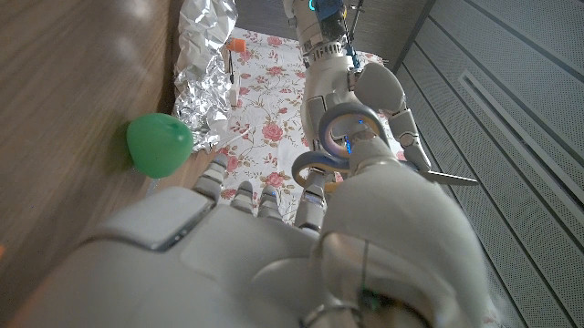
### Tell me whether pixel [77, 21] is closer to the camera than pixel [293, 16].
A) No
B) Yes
B

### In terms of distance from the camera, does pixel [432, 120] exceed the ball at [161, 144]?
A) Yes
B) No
A

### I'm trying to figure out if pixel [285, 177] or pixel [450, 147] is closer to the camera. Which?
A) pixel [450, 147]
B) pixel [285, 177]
B

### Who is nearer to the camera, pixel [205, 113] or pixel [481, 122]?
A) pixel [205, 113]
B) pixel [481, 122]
A

